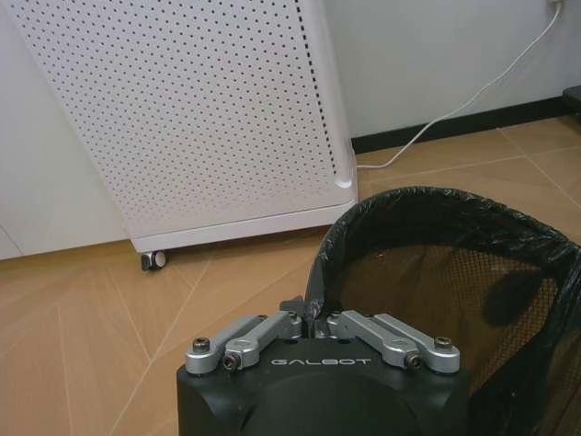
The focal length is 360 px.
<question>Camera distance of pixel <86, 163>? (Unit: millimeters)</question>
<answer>Maybe 854 mm.</answer>
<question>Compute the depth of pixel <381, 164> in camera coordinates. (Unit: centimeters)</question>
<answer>About 113.9 cm from the camera.</answer>
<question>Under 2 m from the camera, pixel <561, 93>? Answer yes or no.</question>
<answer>yes</answer>
